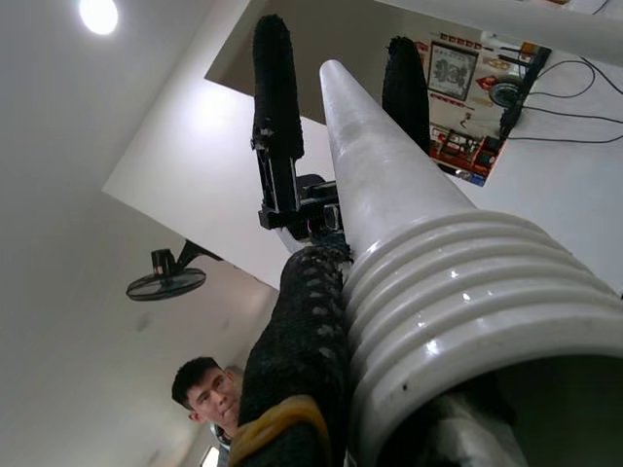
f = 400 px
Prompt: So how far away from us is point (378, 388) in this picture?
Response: It's 65 mm away.

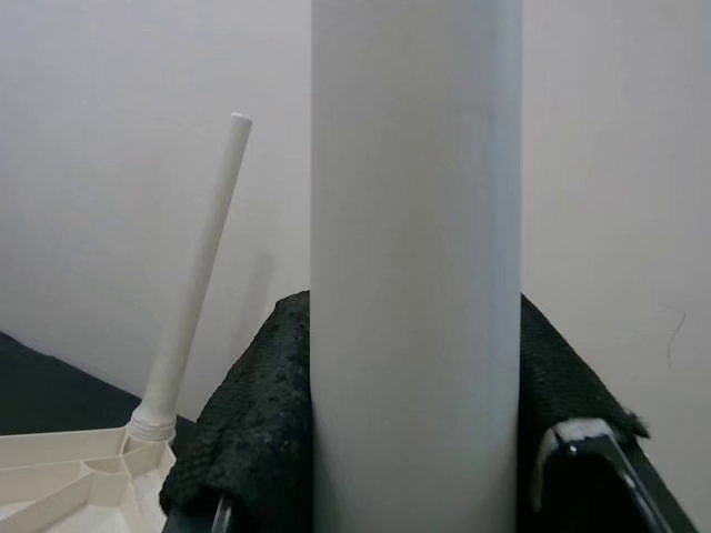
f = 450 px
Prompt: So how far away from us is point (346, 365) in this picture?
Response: It's 62 mm away.

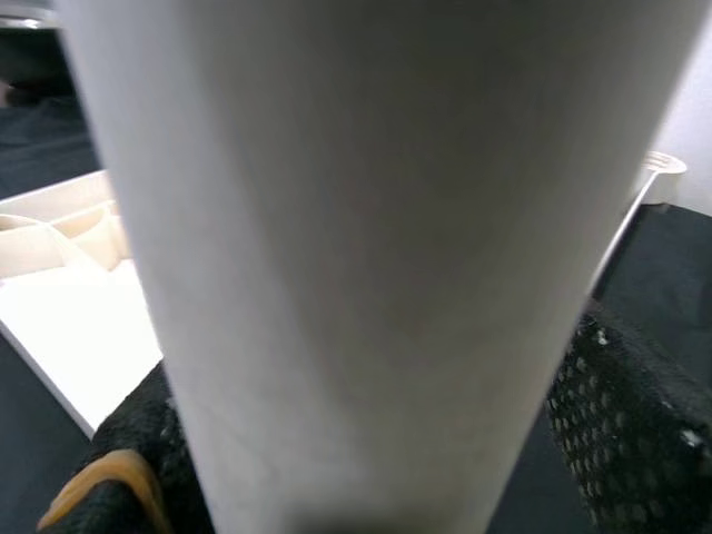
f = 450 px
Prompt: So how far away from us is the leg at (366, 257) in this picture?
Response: It's 46 mm away.

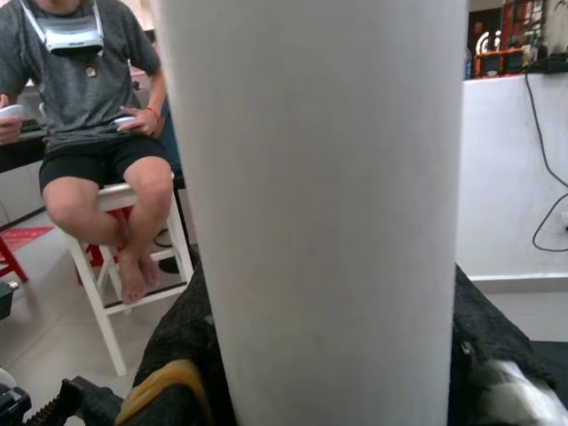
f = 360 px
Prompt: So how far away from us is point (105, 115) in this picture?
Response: It's 1197 mm away.

